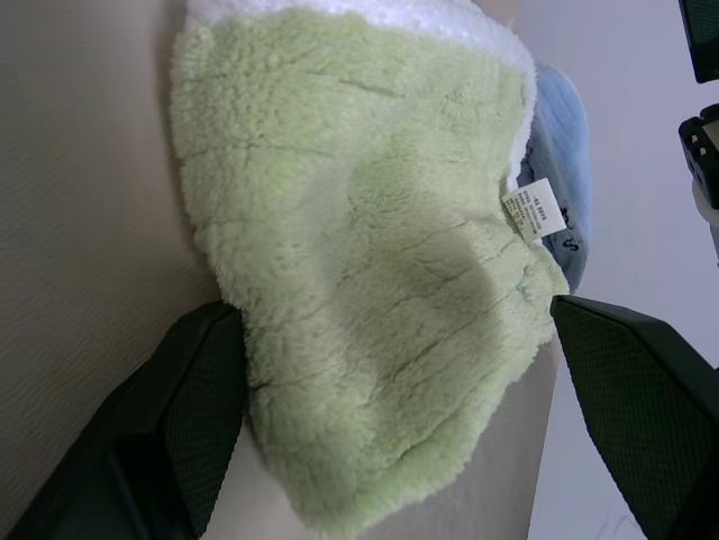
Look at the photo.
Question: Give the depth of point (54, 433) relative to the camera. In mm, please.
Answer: 66 millimeters

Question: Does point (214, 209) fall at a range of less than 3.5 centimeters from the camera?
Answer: No

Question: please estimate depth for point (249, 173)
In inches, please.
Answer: 3.0 inches

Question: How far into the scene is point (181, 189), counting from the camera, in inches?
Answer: 3.1 inches

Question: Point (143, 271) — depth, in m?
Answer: 0.077 meters

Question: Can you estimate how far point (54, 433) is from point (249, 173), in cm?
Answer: 5.1 centimeters

